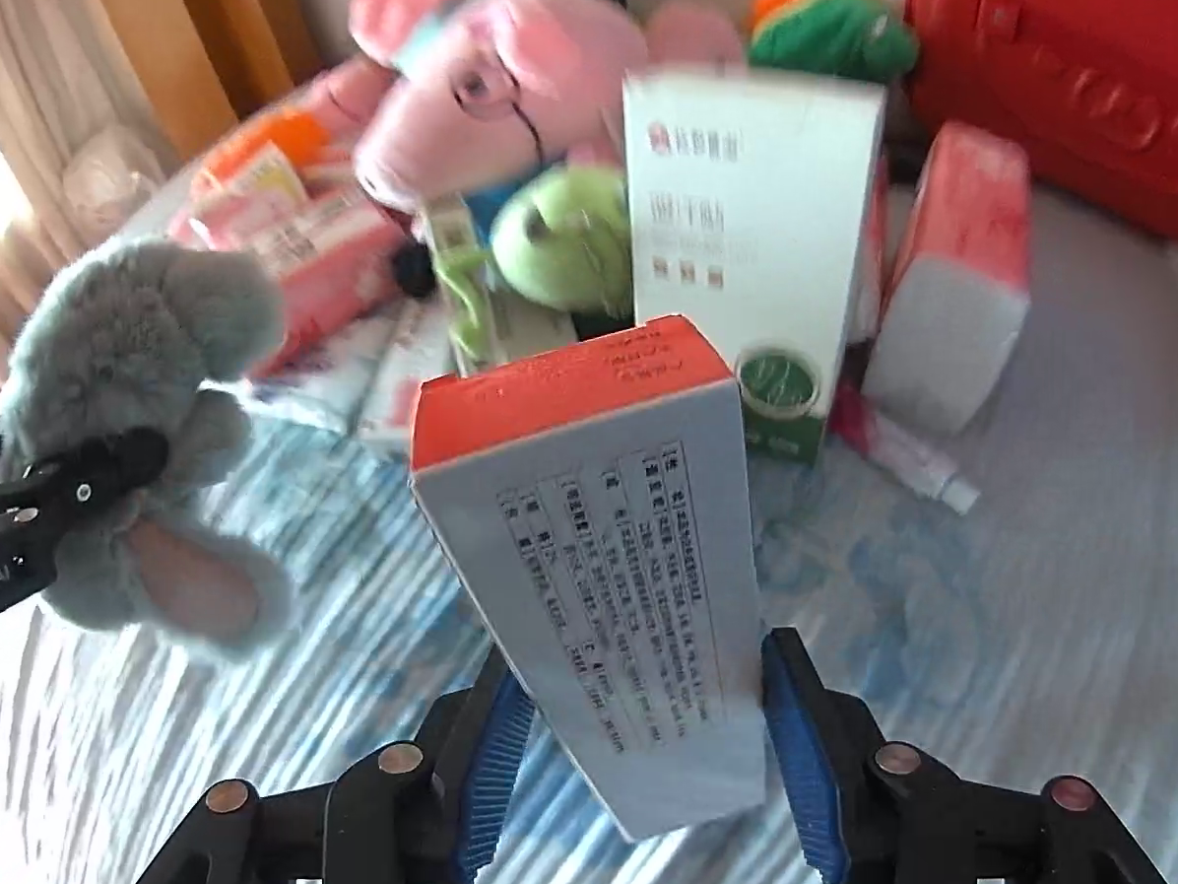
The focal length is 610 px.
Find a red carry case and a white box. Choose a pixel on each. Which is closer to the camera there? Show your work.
Red carry case: pixel (1047, 61), depth ≈ 24.7 cm
White box: pixel (582, 483), depth ≈ 7.8 cm
Comparison: 7.8 < 24.7
Closer: white box
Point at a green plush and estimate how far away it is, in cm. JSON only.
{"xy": [850, 34], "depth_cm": 29.6}
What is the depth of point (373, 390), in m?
0.265
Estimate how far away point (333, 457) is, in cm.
25.6
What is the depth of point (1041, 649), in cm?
18.7
